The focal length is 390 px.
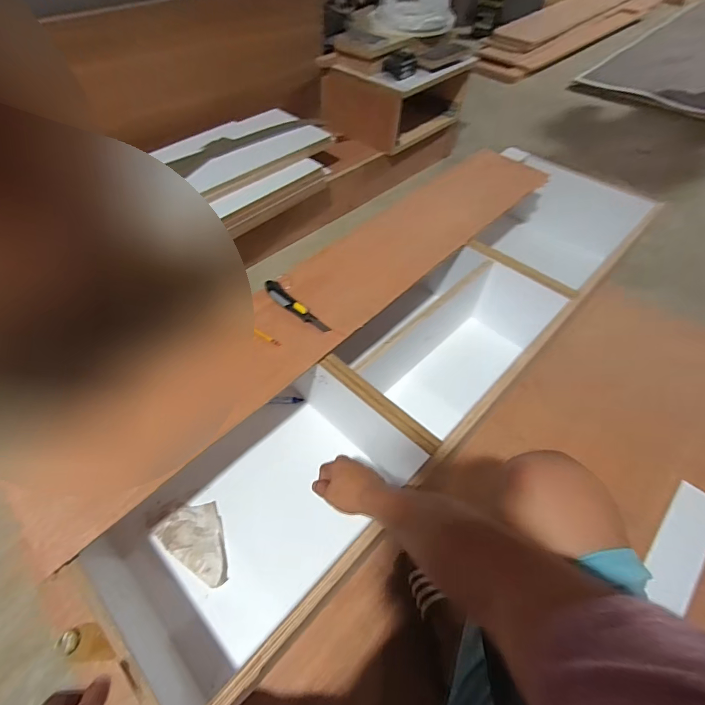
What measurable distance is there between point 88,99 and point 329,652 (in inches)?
55.79

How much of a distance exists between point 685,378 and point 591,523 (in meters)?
1.004

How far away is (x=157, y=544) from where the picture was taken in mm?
738

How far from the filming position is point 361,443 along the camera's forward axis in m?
0.959

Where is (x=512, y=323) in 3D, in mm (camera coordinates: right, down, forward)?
(402, -74, 1046)

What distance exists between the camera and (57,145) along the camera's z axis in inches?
39.27

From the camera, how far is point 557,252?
1424 millimetres

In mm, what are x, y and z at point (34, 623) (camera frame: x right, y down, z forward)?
(-624, 532, 720)

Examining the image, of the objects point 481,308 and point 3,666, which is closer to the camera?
point 3,666

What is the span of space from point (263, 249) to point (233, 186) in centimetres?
22.0

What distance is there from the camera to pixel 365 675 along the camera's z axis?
688 millimetres

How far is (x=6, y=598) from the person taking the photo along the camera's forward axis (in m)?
0.736

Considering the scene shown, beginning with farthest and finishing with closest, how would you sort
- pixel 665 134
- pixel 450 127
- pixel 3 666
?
pixel 665 134
pixel 450 127
pixel 3 666

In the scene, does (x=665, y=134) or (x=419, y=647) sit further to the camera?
(x=665, y=134)

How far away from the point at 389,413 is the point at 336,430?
25.2 cm

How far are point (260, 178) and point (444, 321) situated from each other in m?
0.723

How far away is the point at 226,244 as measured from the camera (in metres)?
1.185

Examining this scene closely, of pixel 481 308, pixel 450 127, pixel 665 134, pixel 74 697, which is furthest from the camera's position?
pixel 665 134

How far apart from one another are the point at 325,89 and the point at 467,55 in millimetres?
538

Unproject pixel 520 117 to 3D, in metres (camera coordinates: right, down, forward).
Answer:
(0.894, -1.262, 2.218)

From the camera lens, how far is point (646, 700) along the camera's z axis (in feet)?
0.598

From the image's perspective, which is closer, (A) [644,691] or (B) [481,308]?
(A) [644,691]

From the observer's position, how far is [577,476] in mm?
408
